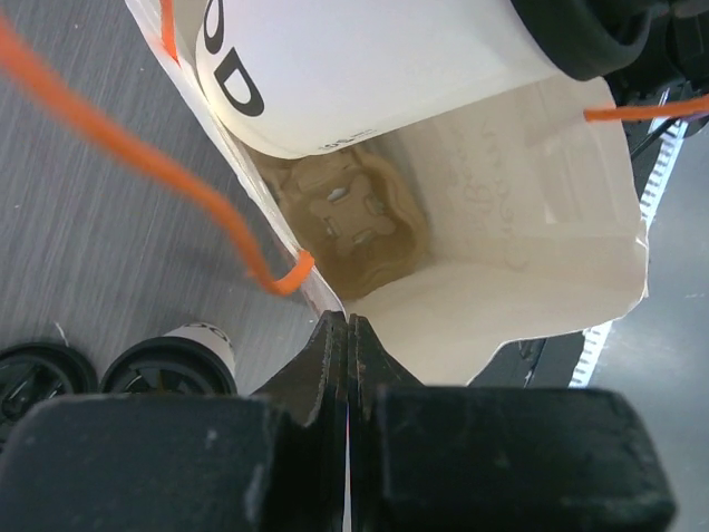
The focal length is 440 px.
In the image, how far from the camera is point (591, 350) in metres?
0.458

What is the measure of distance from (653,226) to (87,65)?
21.91 inches

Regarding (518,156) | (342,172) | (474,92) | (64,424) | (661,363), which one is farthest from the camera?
(661,363)

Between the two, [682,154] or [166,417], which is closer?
[166,417]

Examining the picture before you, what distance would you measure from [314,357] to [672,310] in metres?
0.511

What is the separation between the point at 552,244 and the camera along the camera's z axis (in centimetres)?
20.5

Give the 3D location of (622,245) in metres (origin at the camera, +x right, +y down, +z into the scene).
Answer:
(0.107, -0.008, 0.174)

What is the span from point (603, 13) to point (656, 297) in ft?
1.585

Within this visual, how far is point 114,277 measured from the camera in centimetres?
37.7

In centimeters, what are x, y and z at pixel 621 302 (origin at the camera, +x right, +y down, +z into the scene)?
(10.4, 1.4, 17.0)

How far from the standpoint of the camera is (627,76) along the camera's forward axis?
40.6cm

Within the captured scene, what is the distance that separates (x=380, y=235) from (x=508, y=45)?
0.267m

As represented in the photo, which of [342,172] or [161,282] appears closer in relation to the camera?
[342,172]

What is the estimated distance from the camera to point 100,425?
3.3 cm

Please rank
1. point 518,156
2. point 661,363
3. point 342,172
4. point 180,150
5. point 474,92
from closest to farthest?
point 474,92 → point 518,156 → point 342,172 → point 180,150 → point 661,363

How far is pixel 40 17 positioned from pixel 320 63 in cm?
37.3

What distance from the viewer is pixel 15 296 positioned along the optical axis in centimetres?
36.6

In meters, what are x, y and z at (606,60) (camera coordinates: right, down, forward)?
(0.048, -0.039, 0.082)

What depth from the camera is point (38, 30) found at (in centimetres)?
34.8

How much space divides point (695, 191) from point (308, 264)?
49.8 cm

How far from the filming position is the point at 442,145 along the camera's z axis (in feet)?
0.809

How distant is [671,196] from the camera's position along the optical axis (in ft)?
1.489

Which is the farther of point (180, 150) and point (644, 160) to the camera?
point (644, 160)
